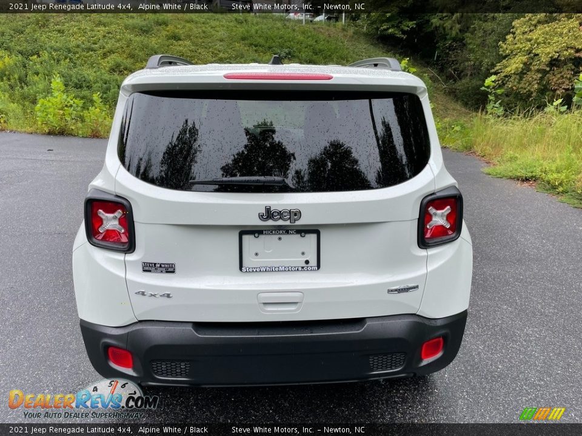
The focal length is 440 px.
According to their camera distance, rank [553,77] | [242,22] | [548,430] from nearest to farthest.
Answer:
[548,430] < [553,77] < [242,22]

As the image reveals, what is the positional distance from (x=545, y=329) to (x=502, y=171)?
19.2ft

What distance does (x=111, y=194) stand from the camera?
6.34ft

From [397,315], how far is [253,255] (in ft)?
2.37

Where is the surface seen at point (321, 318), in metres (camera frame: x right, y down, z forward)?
(0.14, 0.45, 1.98)

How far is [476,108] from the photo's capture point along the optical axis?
78.3 feet

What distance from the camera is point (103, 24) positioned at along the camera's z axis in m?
24.2

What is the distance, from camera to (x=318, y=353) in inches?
76.9

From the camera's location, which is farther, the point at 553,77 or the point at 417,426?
the point at 553,77

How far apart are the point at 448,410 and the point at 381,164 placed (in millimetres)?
1521

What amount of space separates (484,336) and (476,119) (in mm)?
10135

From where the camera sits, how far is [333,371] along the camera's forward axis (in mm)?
1994

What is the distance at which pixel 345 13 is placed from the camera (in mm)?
35031

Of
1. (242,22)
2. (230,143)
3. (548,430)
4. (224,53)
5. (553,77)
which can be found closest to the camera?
(230,143)

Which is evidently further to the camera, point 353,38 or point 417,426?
point 353,38

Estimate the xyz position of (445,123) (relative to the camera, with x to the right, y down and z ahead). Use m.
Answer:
(5.28, -3.23, 14.91)

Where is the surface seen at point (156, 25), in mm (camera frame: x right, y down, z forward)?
(-7818, -11156, 25266)

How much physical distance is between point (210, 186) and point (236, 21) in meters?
29.3

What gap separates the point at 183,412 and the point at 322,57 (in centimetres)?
2609

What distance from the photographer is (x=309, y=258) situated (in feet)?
6.42

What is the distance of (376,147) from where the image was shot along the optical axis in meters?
2.00

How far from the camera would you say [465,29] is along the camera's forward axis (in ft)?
92.1
